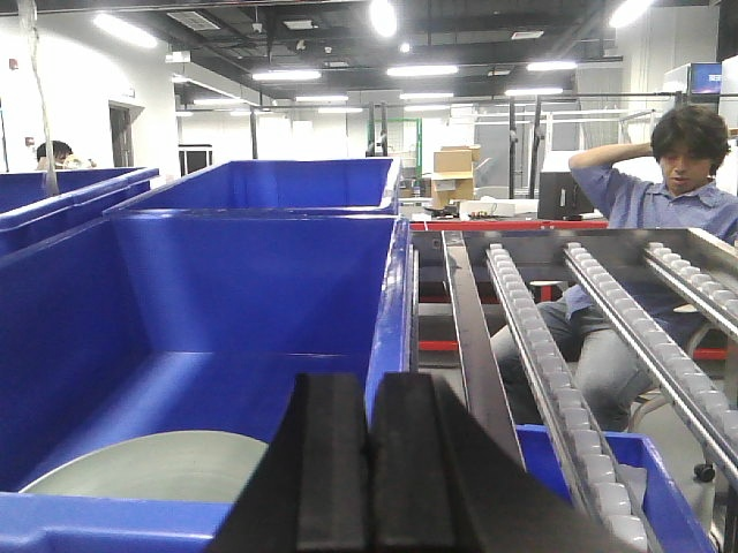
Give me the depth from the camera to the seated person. roughly 173.2 cm
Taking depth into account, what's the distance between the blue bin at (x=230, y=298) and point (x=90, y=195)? roughly 19.9 cm
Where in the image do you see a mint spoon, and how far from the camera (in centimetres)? not visible
